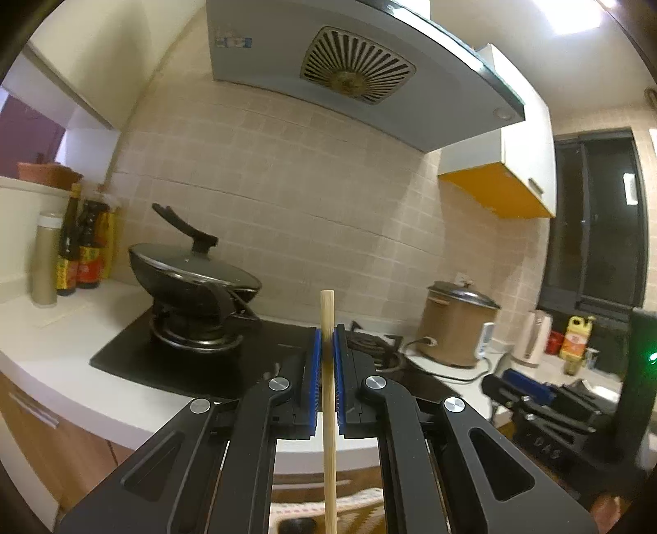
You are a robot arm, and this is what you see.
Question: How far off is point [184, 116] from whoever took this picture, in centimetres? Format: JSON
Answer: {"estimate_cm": 63.4}

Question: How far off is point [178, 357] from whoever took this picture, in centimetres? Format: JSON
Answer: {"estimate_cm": 37.1}

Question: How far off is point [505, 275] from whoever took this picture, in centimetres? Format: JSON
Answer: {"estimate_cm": 107.0}

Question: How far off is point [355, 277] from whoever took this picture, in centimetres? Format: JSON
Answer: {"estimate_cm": 90.1}

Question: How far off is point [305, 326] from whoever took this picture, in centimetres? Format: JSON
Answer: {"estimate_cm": 80.5}

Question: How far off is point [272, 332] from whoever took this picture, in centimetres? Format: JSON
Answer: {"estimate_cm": 64.7}

